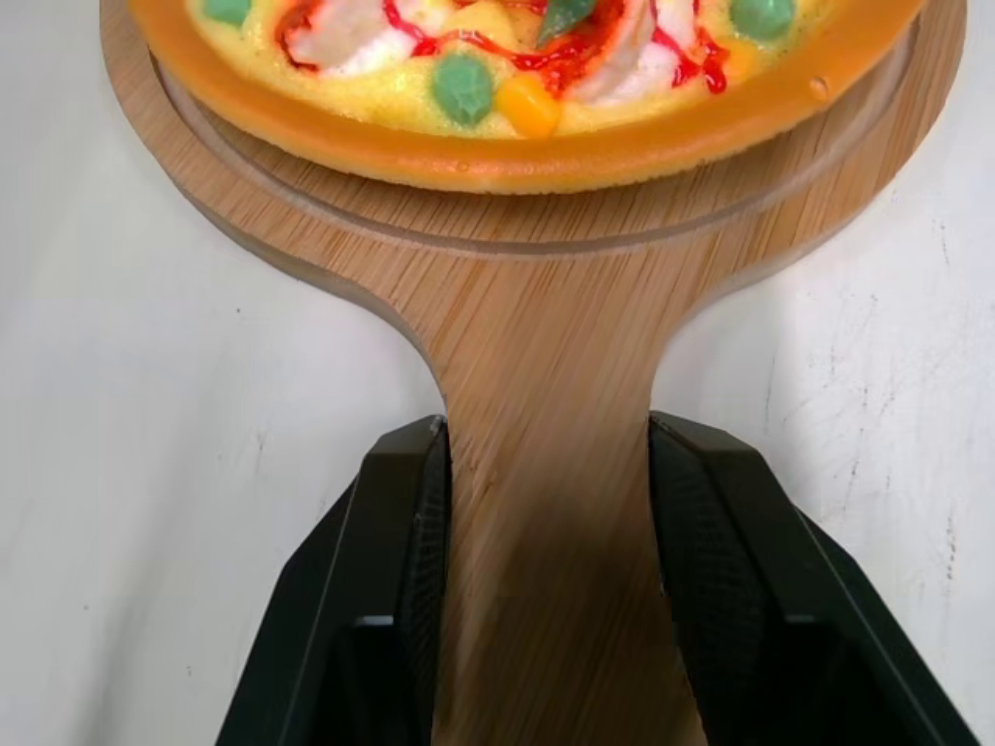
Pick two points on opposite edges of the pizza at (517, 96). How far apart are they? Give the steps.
Physical size ≈ 10.6 cm
Edges: (198, 96), (834, 96)
Size in the image = 834 − 198 = 636 px
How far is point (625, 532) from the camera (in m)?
0.086
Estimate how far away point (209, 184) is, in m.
0.110
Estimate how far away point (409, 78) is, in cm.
10.1
